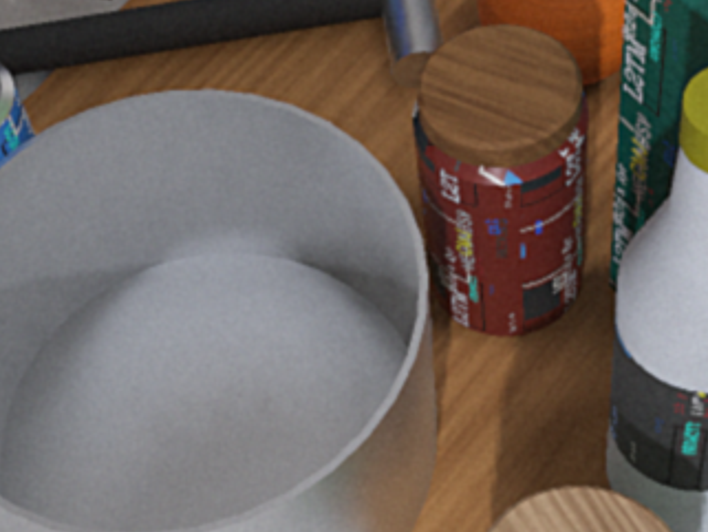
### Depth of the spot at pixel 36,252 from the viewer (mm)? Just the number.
680

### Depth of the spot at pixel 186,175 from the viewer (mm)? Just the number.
688

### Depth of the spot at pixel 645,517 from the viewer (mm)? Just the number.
545

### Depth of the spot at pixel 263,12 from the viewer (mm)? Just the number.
794

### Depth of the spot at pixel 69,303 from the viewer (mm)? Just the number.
718

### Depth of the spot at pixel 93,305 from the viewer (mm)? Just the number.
726

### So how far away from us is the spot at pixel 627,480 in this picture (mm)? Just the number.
631

